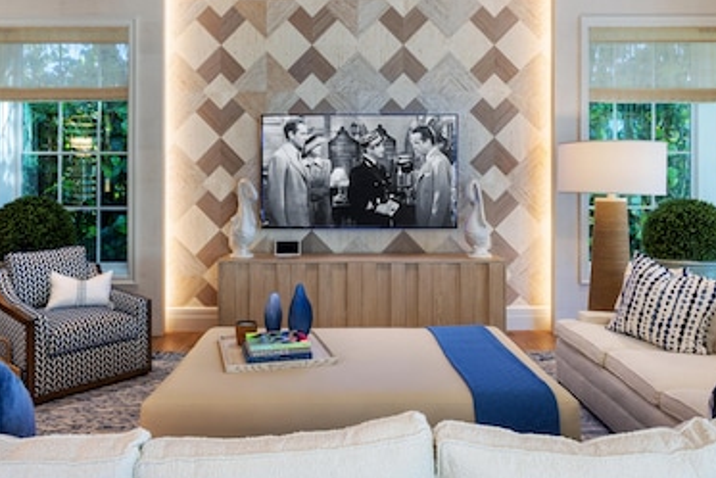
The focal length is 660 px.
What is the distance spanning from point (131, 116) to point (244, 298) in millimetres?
1589

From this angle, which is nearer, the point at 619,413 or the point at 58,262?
the point at 619,413

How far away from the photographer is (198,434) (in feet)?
7.33

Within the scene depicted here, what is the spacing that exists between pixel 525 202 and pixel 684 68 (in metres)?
1.55

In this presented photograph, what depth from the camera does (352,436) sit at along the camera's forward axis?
1.13 meters

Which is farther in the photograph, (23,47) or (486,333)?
(23,47)

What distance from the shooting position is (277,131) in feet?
16.1

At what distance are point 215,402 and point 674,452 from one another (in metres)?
1.59

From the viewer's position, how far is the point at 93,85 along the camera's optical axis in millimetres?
4910

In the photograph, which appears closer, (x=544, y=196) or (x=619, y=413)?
(x=619, y=413)

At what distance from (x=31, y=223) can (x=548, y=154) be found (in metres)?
3.70

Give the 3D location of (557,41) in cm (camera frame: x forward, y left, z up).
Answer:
(474, -148, 147)

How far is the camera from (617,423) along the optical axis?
2772 mm

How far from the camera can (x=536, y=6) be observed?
193 inches

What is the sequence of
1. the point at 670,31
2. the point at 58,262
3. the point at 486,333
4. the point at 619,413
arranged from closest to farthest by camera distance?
the point at 619,413 → the point at 486,333 → the point at 58,262 → the point at 670,31

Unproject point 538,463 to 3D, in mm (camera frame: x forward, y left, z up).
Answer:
(1090, -292, -359)

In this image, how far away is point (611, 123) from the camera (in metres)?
4.92

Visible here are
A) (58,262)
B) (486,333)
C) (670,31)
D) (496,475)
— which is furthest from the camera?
(670,31)

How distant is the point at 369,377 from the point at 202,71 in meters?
3.25

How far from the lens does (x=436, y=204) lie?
196 inches

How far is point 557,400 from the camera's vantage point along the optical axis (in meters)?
2.30

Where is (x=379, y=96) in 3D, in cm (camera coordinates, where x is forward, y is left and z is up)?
(496, -16, 109)

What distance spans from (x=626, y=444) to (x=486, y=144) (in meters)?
4.06
